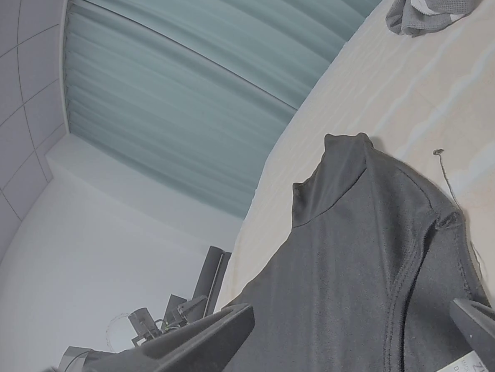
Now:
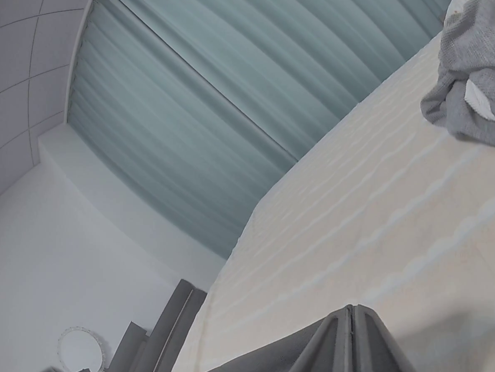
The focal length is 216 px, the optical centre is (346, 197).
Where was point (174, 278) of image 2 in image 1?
[203, 247]
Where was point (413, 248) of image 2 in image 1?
[380, 112]
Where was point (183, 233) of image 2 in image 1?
[204, 204]
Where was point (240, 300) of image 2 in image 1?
[263, 223]
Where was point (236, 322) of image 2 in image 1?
[261, 239]
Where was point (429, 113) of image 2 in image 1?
[393, 26]
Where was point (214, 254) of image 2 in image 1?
[236, 218]
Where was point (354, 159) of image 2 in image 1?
[343, 83]
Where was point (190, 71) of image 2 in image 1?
[180, 48]
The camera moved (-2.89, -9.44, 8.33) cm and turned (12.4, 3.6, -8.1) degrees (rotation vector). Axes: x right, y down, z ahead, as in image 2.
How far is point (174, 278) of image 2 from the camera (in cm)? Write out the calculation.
Match in image 1: (203, 247)
Lens distortion: too large to triangulate
Depth ≈ 175.3 cm
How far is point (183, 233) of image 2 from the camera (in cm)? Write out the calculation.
Match in image 1: (204, 204)
Lens distortion: too large to triangulate
Depth ≈ 206.2 cm
